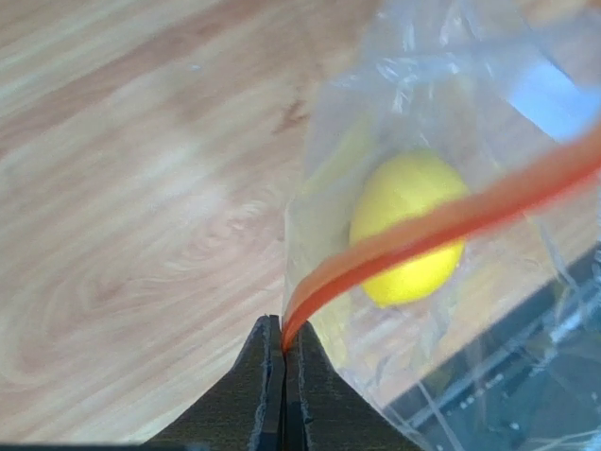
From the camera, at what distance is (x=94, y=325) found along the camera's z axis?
319mm

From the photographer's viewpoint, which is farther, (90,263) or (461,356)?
(461,356)

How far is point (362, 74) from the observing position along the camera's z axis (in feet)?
1.155

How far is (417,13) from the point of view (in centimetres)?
36.2

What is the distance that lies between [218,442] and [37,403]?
0.917ft

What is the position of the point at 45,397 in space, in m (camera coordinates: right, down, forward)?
(-0.134, 0.090, 0.315)

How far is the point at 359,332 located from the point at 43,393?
0.189 m

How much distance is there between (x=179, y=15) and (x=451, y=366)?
0.284 meters

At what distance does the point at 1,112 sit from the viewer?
28.3cm

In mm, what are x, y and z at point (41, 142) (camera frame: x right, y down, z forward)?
(-124, -40, 292)

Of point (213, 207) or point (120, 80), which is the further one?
point (213, 207)

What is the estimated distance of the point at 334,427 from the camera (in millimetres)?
80

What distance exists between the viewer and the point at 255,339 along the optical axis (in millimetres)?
122

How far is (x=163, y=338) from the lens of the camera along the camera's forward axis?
33.6cm

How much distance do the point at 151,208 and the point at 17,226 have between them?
66 mm

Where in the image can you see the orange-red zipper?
(499, 197)

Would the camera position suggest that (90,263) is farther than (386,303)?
No

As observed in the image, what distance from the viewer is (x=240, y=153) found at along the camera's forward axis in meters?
0.336
